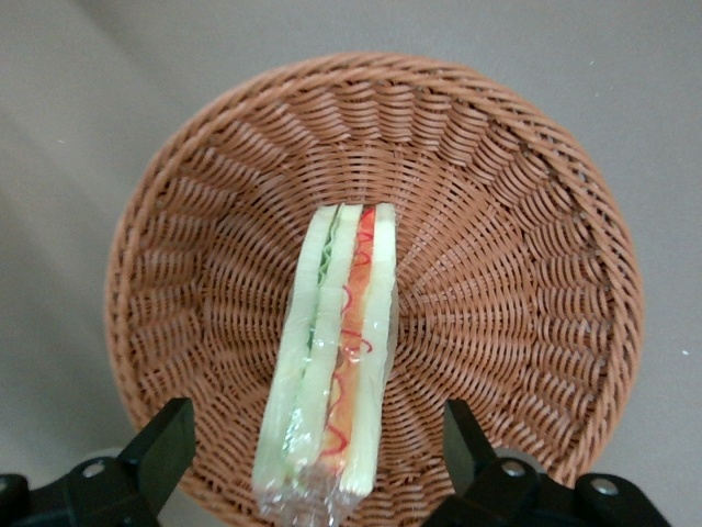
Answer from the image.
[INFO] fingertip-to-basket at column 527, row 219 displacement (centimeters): 12 to the right, 7 up and 10 forward
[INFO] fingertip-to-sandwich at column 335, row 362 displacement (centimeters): 0 to the right, 1 up and 3 forward
